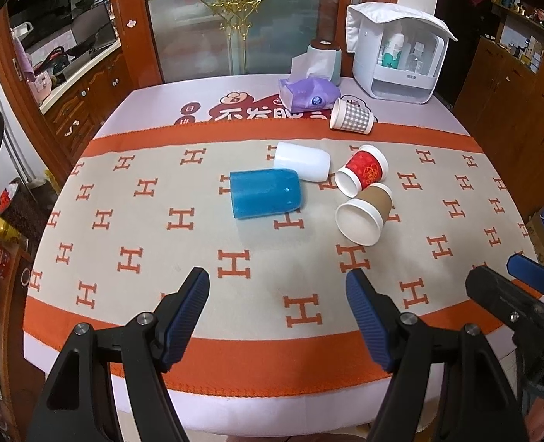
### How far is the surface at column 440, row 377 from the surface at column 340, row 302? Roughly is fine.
218 millimetres

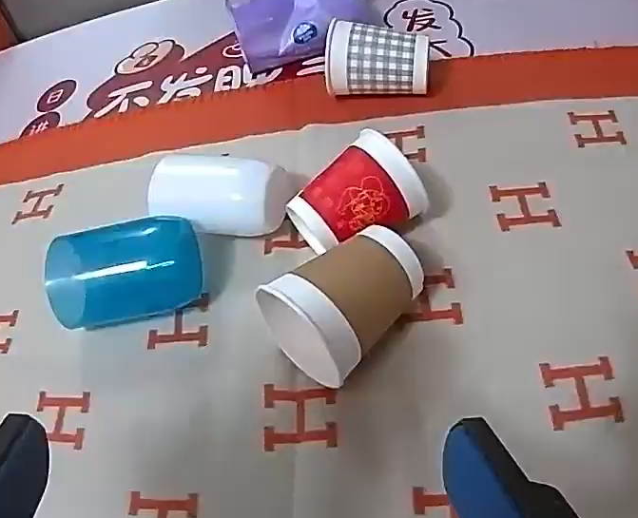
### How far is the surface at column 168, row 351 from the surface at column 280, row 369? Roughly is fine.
86 millimetres

